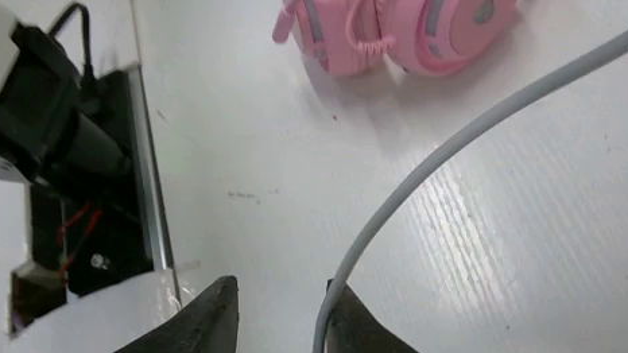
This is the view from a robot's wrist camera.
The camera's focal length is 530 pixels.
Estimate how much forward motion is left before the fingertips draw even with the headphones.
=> 20.6 centimetres.
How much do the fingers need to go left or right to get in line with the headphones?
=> 7.7 centimetres to the right.
